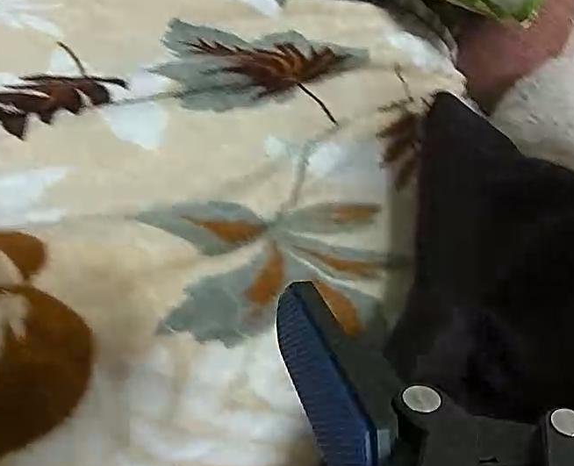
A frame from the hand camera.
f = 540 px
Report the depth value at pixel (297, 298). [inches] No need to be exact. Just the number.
4

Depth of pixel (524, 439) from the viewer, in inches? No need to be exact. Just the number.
3

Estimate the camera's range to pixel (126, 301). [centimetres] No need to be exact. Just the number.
22

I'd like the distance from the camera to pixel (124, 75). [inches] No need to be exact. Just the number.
12

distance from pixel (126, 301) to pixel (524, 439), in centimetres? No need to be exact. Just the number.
18

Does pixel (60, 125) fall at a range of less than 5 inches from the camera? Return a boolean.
false

